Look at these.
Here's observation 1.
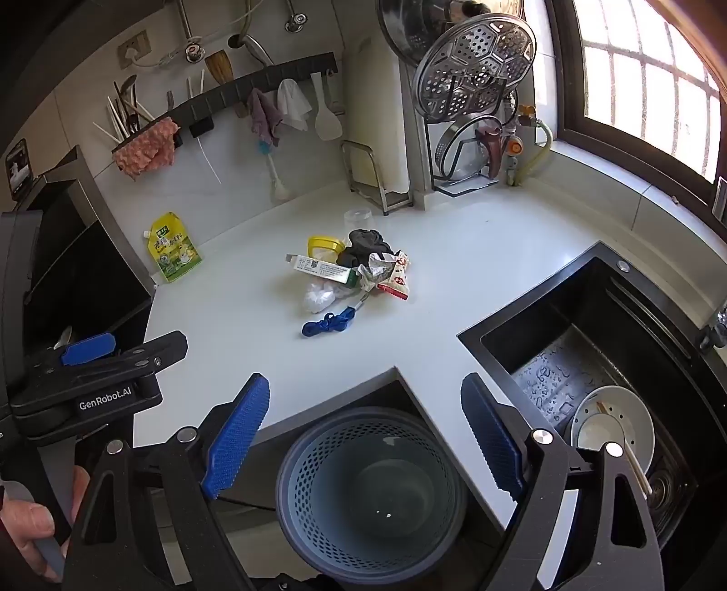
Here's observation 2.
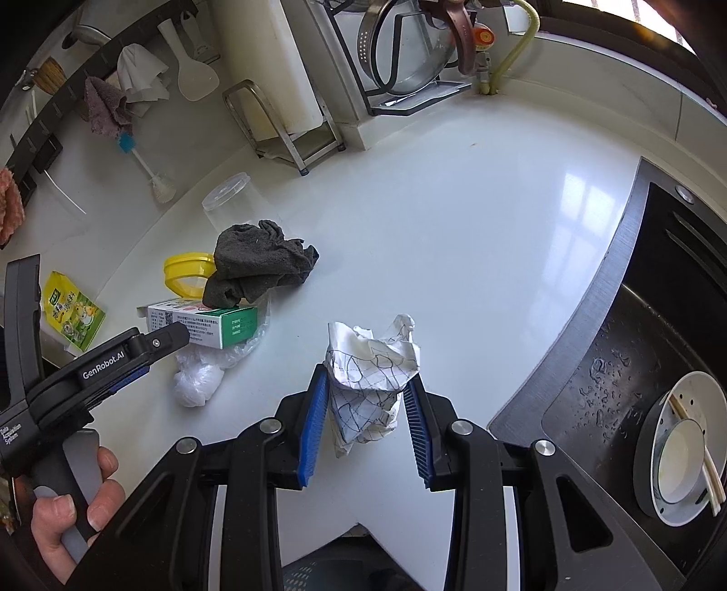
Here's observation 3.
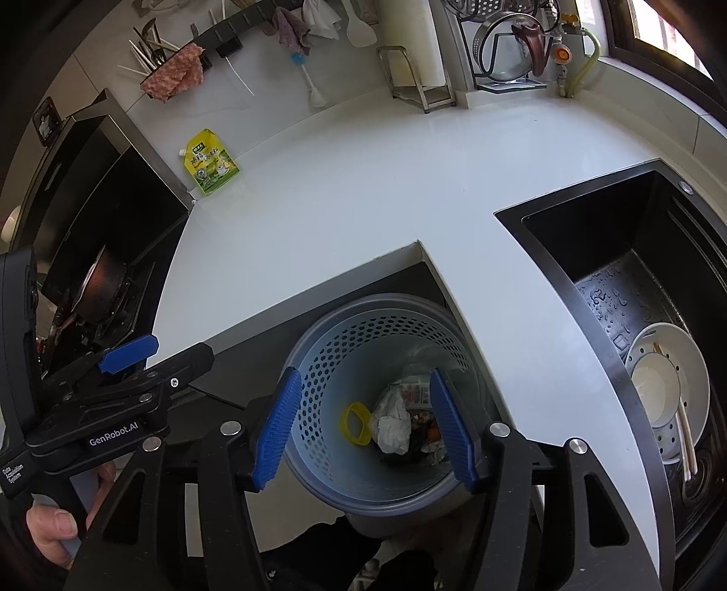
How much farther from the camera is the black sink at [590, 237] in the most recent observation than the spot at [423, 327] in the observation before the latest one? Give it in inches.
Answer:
5 inches
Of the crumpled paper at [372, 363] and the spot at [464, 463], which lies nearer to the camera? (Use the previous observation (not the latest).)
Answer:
The spot at [464, 463]
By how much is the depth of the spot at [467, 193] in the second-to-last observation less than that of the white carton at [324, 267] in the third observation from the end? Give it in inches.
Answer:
8 inches
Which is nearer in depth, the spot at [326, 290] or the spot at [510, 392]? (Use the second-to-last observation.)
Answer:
The spot at [510, 392]
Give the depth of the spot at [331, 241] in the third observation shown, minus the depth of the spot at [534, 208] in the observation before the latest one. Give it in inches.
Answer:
6 inches
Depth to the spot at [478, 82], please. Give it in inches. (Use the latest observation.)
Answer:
16 inches
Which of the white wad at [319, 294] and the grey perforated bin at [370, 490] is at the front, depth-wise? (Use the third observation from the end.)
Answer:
The white wad
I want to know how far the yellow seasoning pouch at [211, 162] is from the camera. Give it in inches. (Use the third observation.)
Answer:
25 inches
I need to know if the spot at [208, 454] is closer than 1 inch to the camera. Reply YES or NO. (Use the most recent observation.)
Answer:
NO
